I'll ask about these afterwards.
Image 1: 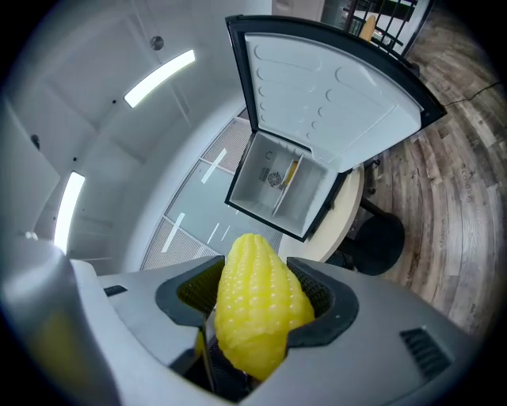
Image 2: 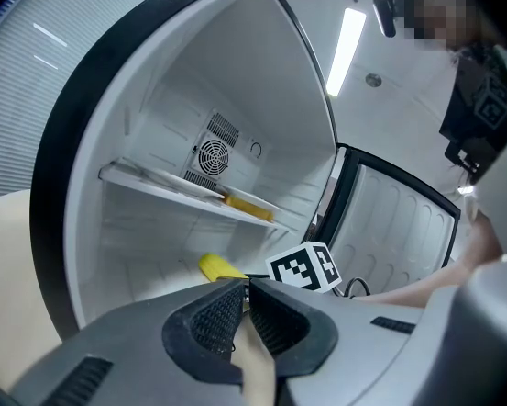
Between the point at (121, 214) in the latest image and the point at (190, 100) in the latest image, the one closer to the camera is the point at (121, 214) in the latest image.
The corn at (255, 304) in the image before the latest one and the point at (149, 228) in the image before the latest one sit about 231cm from each other.
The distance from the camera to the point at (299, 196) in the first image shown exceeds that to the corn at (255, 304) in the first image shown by 65cm.
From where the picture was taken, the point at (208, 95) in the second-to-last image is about 224cm away.
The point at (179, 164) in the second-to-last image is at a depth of 183cm.
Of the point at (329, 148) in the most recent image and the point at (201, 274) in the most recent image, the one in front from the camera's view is the point at (201, 274) in the most recent image.
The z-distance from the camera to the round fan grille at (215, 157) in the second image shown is 30cm.
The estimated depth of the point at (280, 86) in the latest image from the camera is 20cm.
